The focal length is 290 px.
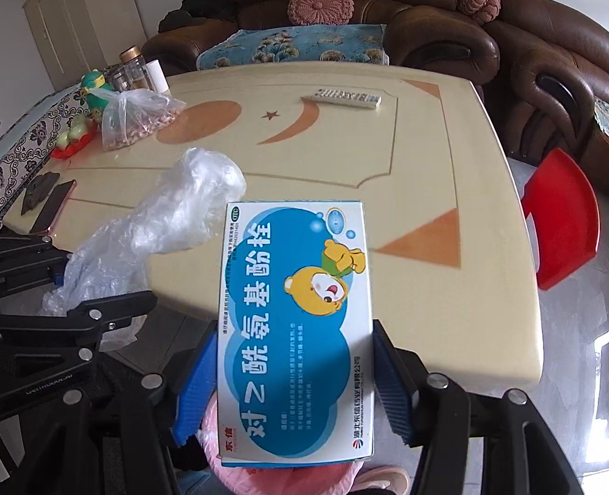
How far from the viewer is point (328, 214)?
126 mm

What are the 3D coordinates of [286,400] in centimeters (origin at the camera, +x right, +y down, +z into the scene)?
(-0.6, 5.7, 9.7)

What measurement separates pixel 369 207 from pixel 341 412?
0.299m

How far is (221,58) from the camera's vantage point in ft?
3.837

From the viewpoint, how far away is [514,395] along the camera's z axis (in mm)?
62

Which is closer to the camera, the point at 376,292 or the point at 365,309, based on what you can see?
the point at 365,309

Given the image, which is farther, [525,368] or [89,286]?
[525,368]

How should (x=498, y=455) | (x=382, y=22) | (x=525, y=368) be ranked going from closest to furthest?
(x=498, y=455)
(x=525, y=368)
(x=382, y=22)

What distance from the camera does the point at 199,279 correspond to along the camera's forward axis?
0.323 meters

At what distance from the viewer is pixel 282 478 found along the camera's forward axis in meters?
0.417

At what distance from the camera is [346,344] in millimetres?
105

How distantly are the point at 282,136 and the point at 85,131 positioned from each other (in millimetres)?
655

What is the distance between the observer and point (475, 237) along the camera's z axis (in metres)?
0.319

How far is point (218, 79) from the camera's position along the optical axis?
2.431ft

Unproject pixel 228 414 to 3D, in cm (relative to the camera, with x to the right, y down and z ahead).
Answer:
(-2.9, 6.4, 9.4)

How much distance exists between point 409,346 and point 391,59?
117.4cm

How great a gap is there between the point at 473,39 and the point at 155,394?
51.26 inches
